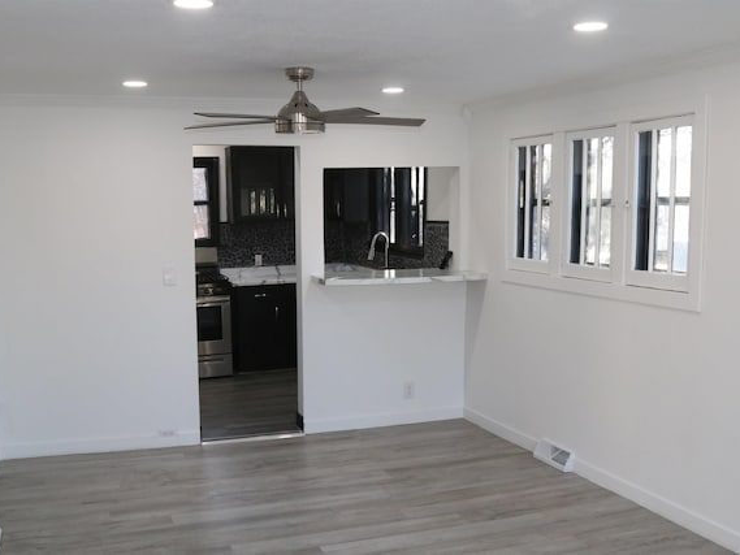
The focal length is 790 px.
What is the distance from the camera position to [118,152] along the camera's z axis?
5171 millimetres

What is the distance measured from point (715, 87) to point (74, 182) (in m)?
3.81

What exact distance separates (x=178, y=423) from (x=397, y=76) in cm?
281

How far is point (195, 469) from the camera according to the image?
4.97m

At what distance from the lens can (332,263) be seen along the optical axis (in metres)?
8.30

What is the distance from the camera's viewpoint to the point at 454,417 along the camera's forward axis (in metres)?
6.09

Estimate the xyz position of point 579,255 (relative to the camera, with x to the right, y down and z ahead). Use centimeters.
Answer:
(127, -13, 482)

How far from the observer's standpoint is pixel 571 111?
4774mm

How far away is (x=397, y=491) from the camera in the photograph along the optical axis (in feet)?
15.0

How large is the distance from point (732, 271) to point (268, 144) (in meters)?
3.10

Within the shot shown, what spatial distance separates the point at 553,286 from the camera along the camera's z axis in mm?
4981

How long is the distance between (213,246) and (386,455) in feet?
11.0

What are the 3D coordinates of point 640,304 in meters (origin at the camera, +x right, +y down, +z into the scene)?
(1.46, 0.15, 4.27)

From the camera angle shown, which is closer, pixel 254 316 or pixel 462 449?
pixel 462 449

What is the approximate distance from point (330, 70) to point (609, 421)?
99.1 inches

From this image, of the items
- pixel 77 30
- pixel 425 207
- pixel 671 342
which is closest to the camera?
pixel 77 30

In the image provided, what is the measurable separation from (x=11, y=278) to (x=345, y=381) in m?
2.36

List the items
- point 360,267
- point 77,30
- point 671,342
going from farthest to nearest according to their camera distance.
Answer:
1. point 360,267
2. point 671,342
3. point 77,30

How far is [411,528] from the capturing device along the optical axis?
4.07 meters

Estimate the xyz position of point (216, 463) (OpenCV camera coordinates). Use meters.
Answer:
(-0.99, 1.19, 5.09)

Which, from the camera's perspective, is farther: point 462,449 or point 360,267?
point 360,267

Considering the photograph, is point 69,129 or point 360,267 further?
point 360,267

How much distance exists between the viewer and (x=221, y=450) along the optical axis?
535 cm
